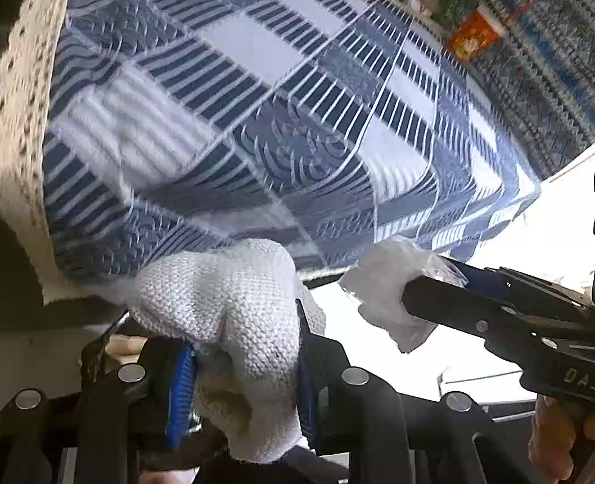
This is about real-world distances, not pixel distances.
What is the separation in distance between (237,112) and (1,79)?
0.148m

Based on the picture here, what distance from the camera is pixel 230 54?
226mm

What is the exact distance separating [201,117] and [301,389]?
160 millimetres

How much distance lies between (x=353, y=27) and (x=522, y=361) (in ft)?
1.326

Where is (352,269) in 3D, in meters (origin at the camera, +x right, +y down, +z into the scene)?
(0.028, 0.014, 0.173)

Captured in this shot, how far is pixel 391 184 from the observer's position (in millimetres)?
286

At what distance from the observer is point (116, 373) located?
0.074 m

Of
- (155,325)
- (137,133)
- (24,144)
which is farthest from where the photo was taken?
(137,133)

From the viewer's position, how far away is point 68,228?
0.166 metres

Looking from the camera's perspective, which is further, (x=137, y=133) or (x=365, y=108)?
(x=365, y=108)

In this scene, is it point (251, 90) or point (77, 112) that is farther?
point (251, 90)

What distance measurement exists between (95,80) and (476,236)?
0.789m

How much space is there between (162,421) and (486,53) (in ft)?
2.935

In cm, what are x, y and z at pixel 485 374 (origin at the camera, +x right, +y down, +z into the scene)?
(87.4, 60.2, 134.2)

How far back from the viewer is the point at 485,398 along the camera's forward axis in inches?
48.77

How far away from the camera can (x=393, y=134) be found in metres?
0.302

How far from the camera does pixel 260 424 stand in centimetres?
9.5

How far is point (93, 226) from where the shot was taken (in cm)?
17.2

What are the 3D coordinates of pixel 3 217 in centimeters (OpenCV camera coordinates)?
(-16.9, -1.2, 14.8)

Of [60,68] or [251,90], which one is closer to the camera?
[60,68]

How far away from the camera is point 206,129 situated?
18.6 centimetres

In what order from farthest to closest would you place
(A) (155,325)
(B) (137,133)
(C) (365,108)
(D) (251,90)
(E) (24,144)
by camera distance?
(C) (365,108)
(D) (251,90)
(B) (137,133)
(E) (24,144)
(A) (155,325)

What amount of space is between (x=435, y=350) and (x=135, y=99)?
1675 mm
